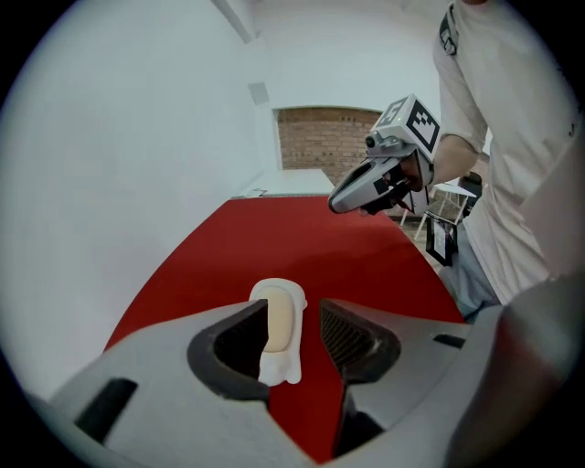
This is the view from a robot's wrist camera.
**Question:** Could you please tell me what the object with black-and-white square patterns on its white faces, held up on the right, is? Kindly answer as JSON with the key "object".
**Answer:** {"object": "hand-held gripper with a marker cube"}

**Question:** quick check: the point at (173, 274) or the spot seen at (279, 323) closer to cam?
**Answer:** The nearer one is the spot seen at (279, 323).

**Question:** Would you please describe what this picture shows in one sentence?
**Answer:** A gripper's jaws are near a white item with a cream-coloured top on a tabletop, while a person in a light shirt holds another gripper on the right.

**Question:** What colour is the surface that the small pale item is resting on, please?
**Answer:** Red

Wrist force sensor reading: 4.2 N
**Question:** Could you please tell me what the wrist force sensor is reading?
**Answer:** 4.2 N

